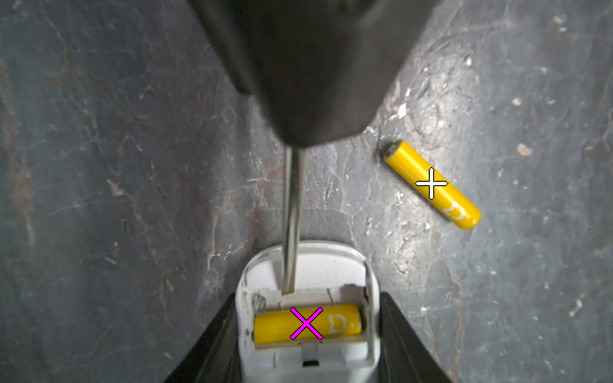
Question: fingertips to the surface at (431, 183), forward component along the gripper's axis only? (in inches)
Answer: approximately 0.5 in

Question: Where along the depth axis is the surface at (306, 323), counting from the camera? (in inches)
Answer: approximately 3.3 in

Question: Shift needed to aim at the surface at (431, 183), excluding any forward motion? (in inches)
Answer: right by 1.9 in / up by 2.0 in

